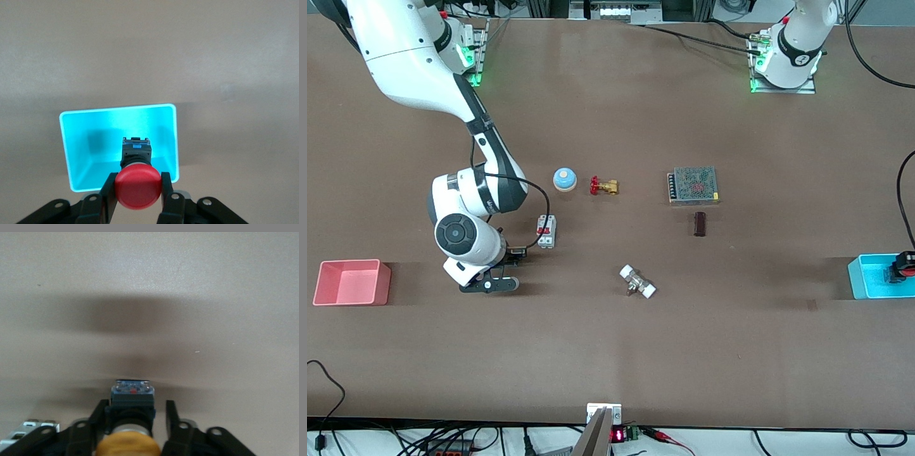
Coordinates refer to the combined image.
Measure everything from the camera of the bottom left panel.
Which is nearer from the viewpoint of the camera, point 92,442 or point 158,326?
point 92,442

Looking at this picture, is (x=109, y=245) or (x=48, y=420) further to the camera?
(x=48, y=420)

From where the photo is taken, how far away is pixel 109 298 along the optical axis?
15.4cm

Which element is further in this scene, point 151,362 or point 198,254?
point 151,362

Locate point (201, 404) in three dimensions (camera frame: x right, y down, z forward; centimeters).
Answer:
(5.0, 6.0, 18.0)

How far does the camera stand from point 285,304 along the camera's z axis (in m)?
0.158

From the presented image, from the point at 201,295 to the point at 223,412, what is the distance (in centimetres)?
11.9

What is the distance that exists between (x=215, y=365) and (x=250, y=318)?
2.05 inches

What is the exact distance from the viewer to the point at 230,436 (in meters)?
0.104

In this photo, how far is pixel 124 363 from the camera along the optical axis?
0.168 metres

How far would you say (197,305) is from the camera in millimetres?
156

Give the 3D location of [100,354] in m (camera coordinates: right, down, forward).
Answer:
(-0.046, 0.009, 0.165)

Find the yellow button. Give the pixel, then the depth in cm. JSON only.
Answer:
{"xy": [132, 443], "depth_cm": 9.4}

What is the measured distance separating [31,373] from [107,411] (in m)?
0.089

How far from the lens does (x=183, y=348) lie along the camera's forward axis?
0.166 m

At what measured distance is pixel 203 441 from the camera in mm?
107

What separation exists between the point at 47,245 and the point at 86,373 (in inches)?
4.41

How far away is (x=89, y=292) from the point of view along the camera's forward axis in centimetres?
15.2
